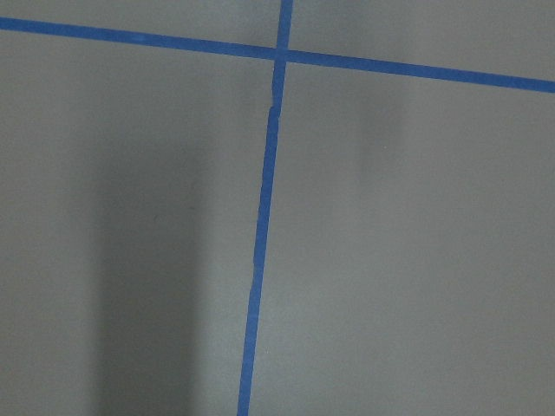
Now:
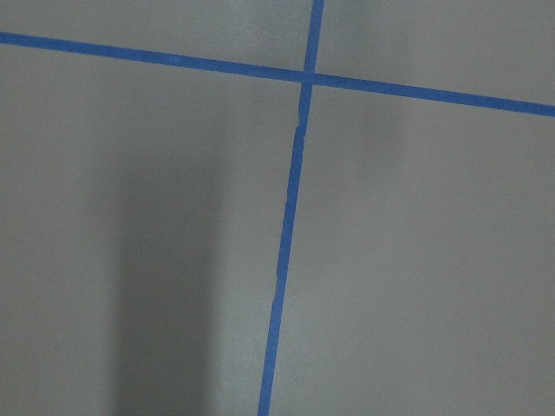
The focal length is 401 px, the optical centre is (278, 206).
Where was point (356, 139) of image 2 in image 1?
[334, 118]
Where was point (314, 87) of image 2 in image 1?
[288, 64]
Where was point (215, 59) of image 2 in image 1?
[182, 36]
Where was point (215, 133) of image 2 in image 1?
[185, 116]
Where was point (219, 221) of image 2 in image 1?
[192, 208]
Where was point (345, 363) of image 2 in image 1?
[327, 352]
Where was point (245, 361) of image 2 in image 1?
[224, 353]
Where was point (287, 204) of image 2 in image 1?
[263, 189]
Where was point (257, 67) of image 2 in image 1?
[227, 44]
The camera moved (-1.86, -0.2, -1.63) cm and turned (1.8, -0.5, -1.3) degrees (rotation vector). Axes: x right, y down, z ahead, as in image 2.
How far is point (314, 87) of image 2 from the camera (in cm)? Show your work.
Same point in image 1: (288, 64)
Lens distortion: small
Corrected for the turn = (288, 64) rotated by (-1.8, 0.5, 1.3) degrees = (294, 78)
Parallax in x = 294 - 314 = -20 px
Pixels from centre = 294 - 278 = 16 px
Depth = (focal length · move right - pixels from centre · move ahead) / parallax = (401 · (-1.86) - 16 · (-1.63)) / (-20) = (-745.86 - (-26.08)) / (-20) = -719.78 / (-20) = 36.0 cm
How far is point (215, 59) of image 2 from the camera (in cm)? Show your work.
Same point in image 1: (182, 36)
Lens distortion: small
Corrected for the turn = (182, 36) rotated by (-1.8, 0.5, 1.3) degrees = (191, 49)
Parallax in x = 191 - 215 = -24 px
Pixels from centre = 191 - 278 = -87 px
Depth = (focal length · move right - pixels from centre · move ahead) / parallax = (401 · (-1.86) - (-87) · (-1.63)) / (-24) = (-745.86 - 141.81) / (-24) = -887.67 / (-24) = 37.0 cm
